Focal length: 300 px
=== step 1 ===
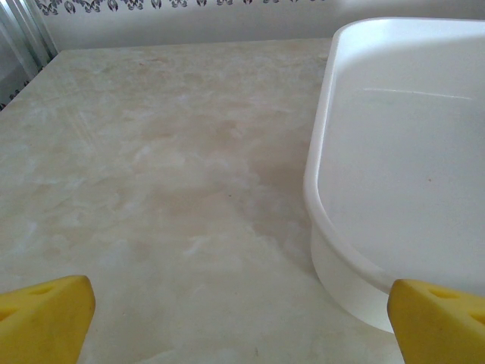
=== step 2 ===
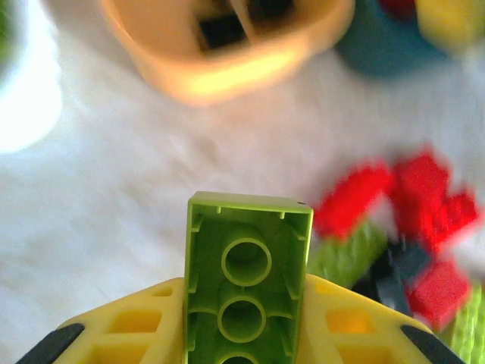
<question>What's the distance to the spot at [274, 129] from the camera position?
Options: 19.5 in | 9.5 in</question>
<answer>9.5 in</answer>
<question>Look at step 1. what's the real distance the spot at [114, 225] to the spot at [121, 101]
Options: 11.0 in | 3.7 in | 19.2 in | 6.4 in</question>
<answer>6.4 in</answer>
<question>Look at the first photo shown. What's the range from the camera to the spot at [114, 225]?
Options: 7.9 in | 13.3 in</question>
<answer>7.9 in</answer>
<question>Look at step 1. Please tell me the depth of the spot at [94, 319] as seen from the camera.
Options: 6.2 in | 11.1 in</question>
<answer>6.2 in</answer>
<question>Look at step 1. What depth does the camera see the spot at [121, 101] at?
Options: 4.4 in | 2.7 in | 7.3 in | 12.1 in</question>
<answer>12.1 in</answer>
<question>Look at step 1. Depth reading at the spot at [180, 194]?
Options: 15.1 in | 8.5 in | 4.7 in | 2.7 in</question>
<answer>8.5 in</answer>
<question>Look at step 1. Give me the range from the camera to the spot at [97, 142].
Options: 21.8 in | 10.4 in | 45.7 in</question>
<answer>10.4 in</answer>
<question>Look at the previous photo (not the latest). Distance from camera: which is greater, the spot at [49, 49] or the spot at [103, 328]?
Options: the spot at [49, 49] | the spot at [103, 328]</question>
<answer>the spot at [49, 49]</answer>
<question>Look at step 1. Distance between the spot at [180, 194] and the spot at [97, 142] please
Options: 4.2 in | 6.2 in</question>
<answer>4.2 in</answer>
